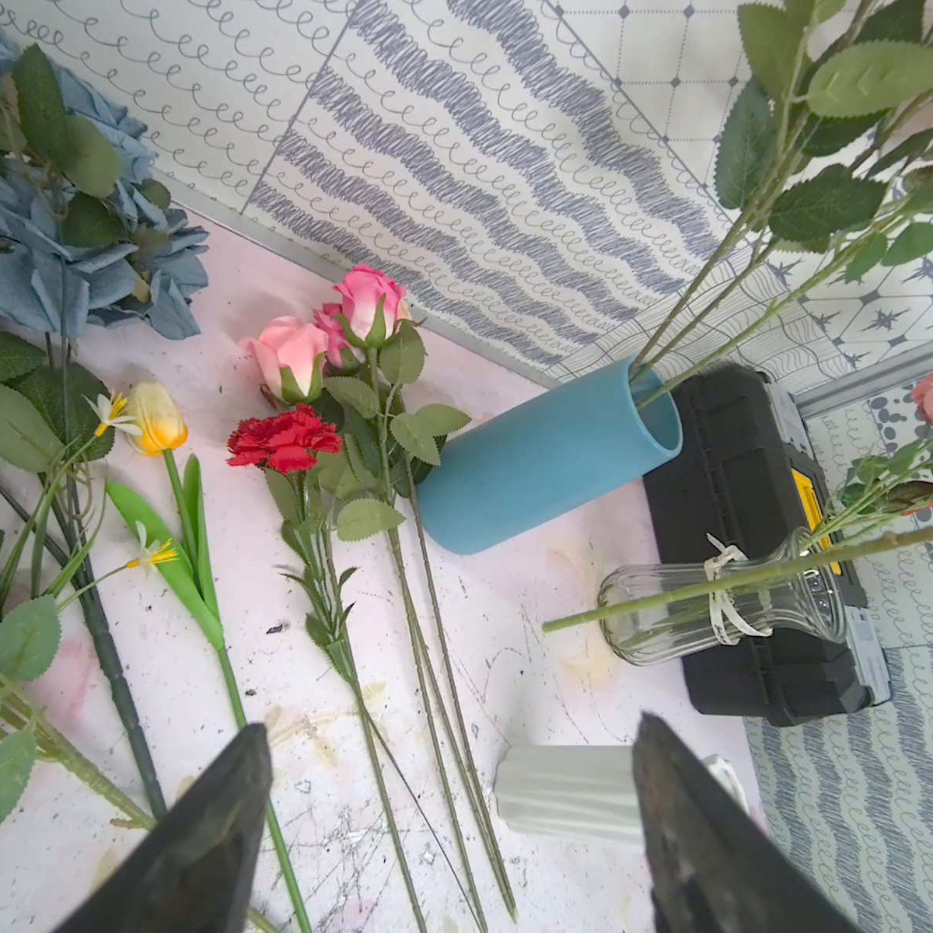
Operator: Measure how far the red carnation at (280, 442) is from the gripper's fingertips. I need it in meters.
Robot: That's about 0.272 meters.
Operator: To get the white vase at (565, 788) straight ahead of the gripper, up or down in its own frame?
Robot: To aim directly at the white vase at (565, 788), the end effector must shift, in its own frame, down.
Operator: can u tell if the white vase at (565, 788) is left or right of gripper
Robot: Going by the photo, right.
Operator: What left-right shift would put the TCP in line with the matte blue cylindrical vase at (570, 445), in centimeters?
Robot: 8.0 centimeters to the right.
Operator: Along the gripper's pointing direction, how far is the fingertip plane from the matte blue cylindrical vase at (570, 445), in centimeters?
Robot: Still 25.9 centimeters.
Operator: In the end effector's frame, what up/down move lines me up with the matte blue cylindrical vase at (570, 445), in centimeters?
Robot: The gripper should go 6.8 centimeters down.
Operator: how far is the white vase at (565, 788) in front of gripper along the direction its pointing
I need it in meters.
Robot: Around 0.173 meters to go.
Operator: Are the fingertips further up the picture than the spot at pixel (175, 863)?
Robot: Yes.
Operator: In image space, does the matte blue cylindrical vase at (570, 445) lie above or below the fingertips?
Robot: In the picture, the matte blue cylindrical vase at (570, 445) is above the fingertips.
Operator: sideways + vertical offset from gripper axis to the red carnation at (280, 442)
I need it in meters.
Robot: You'd move 0.111 meters to the left and 0.058 meters down.
